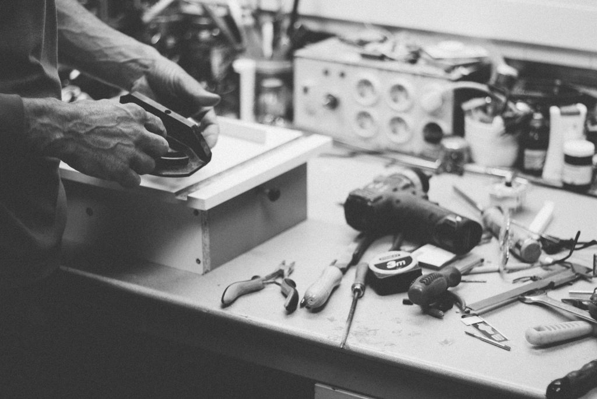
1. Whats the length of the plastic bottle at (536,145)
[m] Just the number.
0.10
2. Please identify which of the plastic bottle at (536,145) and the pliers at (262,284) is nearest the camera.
pliers
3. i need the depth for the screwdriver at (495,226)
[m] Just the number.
1.47
